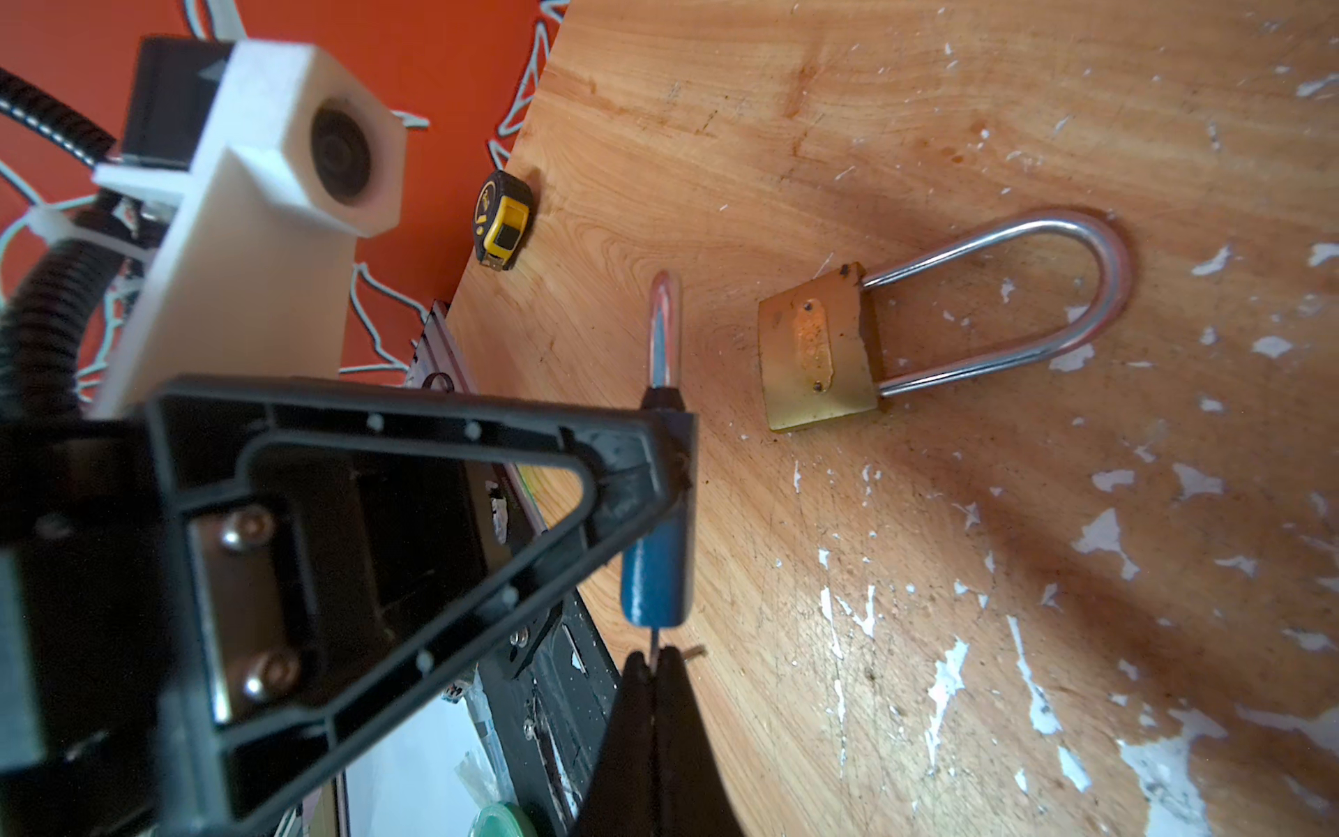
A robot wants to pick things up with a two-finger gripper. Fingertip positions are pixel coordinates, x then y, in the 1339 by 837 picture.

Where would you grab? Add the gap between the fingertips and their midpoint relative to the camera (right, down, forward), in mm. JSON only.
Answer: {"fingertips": [[895, 238], [928, 423]], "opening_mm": 70, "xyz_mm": [95, -27, 174]}

